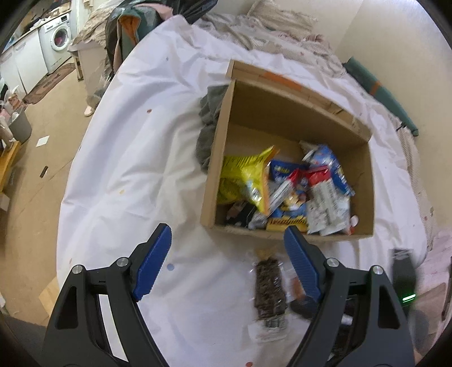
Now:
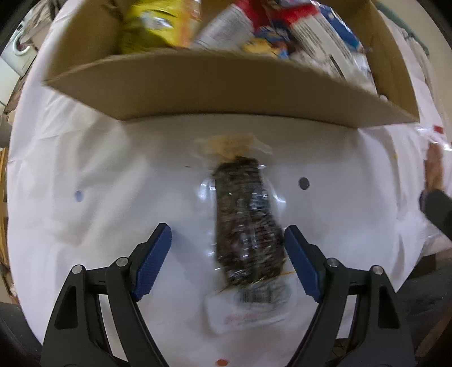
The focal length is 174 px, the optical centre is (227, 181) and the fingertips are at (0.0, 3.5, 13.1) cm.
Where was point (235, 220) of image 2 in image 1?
[266, 288]
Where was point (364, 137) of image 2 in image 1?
[339, 243]
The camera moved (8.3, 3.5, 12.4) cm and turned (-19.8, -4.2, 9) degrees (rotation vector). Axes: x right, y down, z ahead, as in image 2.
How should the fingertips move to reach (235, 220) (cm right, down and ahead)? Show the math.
In image 1: (266, 288)
Lens distortion: too large to triangulate
Depth by eye ≈ 11.1 cm
Right of the camera = (x − centre x) × depth / focal length = (235 − 227) × 11.1 / 174 = 0.5 cm
Down from the camera = (y − centre y) × depth / focal length = (220 − 181) × 11.1 / 174 = 2.5 cm
Offset = (right, down, depth) − fingertips = (0.5, 2.5, 11.1) − (0.0, 3.5, 13.1) = (0.5, -1.0, -2.0) cm
If I closed now, would that point be between the fingertips? maybe
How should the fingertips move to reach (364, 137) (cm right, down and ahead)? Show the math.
In image 1: (339, 243)
Lens distortion: too large to triangulate
Depth by eye ≈ 15.3 cm
Right of the camera ≈ 16.3 cm
Down from the camera ≈ -5.2 cm
Offset = (right, down, depth) − fingertips = (16.3, -5.2, 15.3) − (0.0, 3.5, 13.1) = (16.3, -8.7, 2.2) cm
If I closed now, would that point be between the fingertips? no
